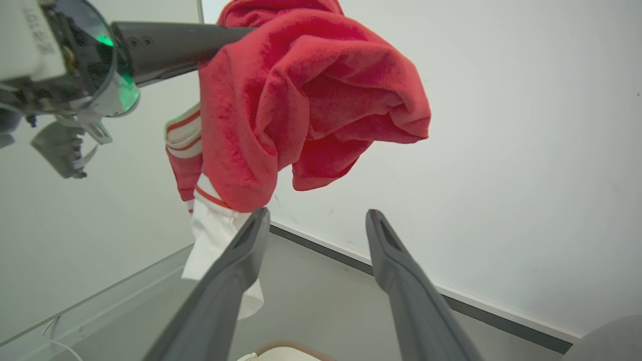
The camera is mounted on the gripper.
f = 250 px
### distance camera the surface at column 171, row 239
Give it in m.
Close to 0.763 m.

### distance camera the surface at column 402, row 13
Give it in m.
Close to 0.536 m.

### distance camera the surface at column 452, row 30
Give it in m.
Close to 0.493 m.

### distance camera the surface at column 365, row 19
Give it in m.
Close to 0.585 m.

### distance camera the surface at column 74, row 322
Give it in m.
Close to 0.597 m.

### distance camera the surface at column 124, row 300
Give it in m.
Close to 0.685 m.

